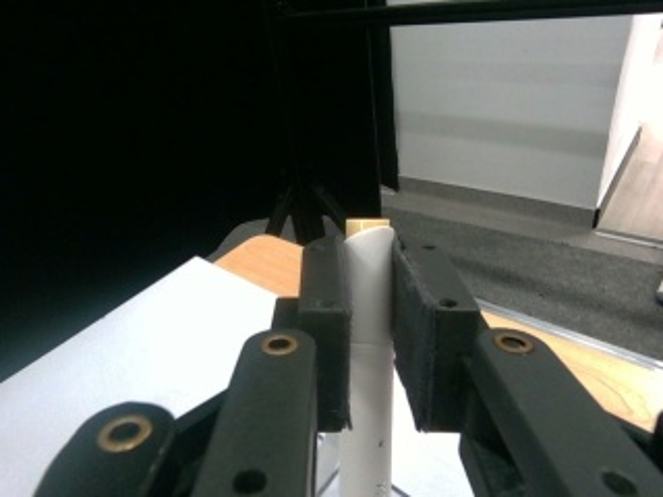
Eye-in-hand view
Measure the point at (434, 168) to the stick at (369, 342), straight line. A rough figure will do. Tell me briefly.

The straight-line distance between the point at (434, 168) and the stick at (369, 342) is 1763 mm.

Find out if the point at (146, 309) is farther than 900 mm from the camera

no

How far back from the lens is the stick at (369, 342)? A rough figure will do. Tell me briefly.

The distance between the lens and the stick at (369, 342) is 96 mm.

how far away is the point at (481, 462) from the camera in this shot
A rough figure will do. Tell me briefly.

The point at (481, 462) sits 69 mm from the camera.

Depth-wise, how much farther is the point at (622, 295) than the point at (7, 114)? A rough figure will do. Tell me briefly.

The depth of the point at (622, 295) exceeds that of the point at (7, 114) by 458 mm.

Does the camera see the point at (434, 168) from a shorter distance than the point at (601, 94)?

no

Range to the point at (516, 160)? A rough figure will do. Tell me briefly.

Seen from the camera, the point at (516, 160) lies at a depth of 1555 mm.

